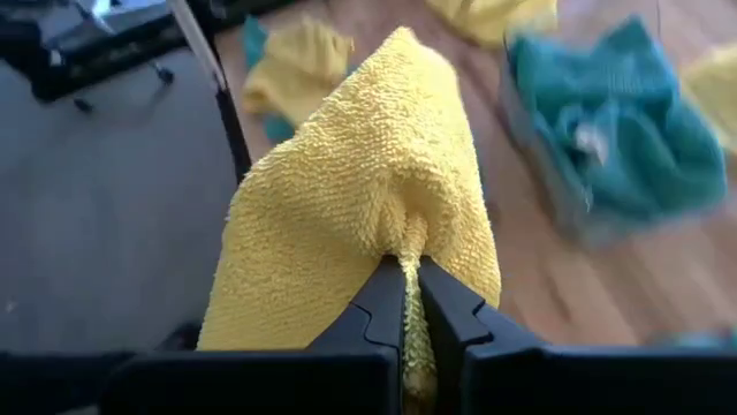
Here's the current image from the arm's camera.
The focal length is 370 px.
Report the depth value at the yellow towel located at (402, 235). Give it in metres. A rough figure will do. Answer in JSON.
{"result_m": 0.11}

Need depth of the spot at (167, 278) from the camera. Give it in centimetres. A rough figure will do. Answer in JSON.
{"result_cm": 138}

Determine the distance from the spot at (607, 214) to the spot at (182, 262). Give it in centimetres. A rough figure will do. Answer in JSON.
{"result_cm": 142}

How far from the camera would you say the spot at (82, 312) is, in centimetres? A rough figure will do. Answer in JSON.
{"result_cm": 137}

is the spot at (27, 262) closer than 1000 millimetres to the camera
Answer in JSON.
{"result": false}

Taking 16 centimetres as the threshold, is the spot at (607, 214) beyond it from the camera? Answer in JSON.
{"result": true}

